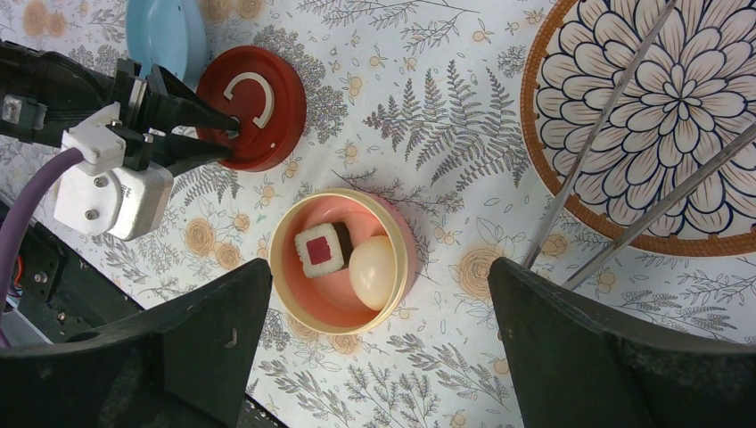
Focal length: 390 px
Q: For an arm entering from the left edge of the camera's view, which of the red lid or the white egg located at (371, 260) is first in line?
A: the red lid
Q: If the red lid were shoved to the left across the picture, would it head toward the middle or the edge?
A: the edge
